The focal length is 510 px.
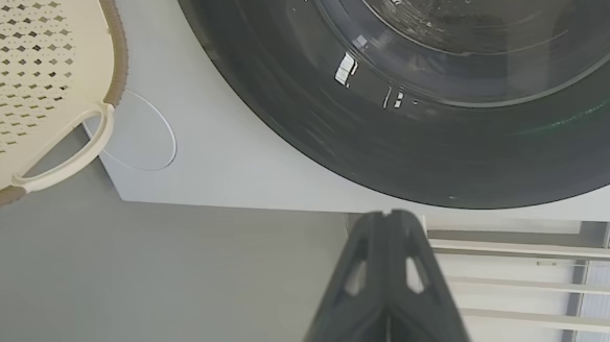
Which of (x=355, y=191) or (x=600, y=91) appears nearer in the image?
(x=600, y=91)

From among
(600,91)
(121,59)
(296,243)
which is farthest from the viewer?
(296,243)

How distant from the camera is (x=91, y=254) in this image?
633mm

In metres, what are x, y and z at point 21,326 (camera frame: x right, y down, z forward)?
(-0.269, 0.149, 0.549)

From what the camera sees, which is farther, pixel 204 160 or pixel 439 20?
pixel 204 160

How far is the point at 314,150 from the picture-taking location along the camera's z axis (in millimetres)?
443

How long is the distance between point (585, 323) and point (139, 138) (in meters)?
1.247

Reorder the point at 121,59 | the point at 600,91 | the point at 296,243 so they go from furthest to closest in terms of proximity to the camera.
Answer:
1. the point at 296,243
2. the point at 121,59
3. the point at 600,91

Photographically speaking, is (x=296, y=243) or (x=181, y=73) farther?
(x=296, y=243)

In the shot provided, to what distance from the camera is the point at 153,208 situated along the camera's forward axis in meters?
0.740

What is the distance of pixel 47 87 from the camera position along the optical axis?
0.474m

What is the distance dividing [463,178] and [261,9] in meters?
0.215

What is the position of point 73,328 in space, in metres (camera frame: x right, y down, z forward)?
(-0.246, 0.171, 0.613)

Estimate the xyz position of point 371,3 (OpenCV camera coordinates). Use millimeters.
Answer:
(58, -148, 438)

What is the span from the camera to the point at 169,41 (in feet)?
1.561

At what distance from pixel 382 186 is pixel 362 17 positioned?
0.488 ft

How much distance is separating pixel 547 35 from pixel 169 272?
60.5cm

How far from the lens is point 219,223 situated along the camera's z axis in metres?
0.910

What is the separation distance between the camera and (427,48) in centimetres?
43.3

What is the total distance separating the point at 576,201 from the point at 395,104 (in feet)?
0.660

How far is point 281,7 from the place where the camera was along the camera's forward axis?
0.392m

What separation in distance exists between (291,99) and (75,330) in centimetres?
38.4

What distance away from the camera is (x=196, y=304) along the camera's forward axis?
84.9cm
